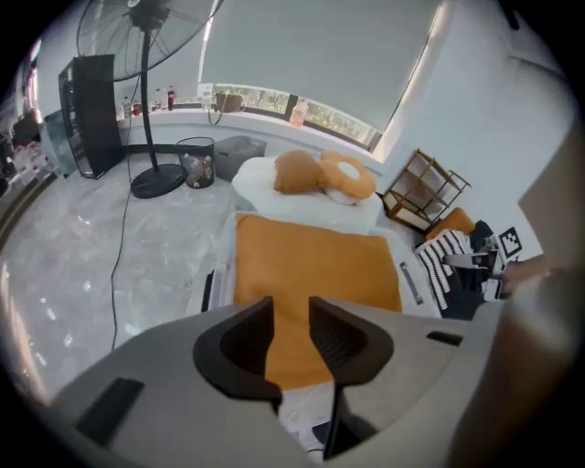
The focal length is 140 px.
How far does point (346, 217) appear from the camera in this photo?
20.68 inches

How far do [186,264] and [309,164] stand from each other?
61.4 cm

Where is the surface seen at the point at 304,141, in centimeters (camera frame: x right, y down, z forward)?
(11.9, -69.8, 96.4)

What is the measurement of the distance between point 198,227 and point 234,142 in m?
0.74

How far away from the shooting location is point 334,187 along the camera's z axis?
20.46 inches

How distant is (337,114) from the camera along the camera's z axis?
1020mm

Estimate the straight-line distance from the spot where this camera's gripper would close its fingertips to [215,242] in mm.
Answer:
569

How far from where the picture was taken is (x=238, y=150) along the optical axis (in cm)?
100.5

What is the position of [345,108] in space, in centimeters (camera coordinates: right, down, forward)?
(48.4, -105.3, 90.7)

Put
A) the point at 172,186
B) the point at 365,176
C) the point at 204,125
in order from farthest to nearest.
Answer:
the point at 204,125 → the point at 172,186 → the point at 365,176

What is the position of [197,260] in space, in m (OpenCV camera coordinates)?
(-0.373, 0.124, 0.496)

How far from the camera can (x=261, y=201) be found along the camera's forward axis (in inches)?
20.38

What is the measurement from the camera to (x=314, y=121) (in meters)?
1.08

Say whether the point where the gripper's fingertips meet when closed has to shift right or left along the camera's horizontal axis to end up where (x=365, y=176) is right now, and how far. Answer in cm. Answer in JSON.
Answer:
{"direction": "right", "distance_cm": 31.2}

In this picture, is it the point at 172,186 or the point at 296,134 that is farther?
the point at 296,134

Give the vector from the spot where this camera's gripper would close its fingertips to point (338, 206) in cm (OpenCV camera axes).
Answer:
(19.6, -15.5, 44.1)

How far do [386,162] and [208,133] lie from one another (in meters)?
1.56

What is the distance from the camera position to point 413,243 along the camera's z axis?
42.93 inches

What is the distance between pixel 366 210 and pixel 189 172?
100.1cm

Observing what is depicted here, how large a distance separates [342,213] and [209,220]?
2.032 feet

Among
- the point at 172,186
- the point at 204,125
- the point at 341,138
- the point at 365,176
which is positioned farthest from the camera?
the point at 341,138

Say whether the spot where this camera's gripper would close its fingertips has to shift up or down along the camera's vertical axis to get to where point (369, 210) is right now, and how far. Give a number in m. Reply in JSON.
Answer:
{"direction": "up", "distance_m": 0.148}

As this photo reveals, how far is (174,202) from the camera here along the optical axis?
63.8cm

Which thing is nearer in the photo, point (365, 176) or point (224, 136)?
point (365, 176)

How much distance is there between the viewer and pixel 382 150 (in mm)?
1072

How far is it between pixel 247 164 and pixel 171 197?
0.49 metres

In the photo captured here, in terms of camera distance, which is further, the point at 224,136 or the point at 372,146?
the point at 372,146
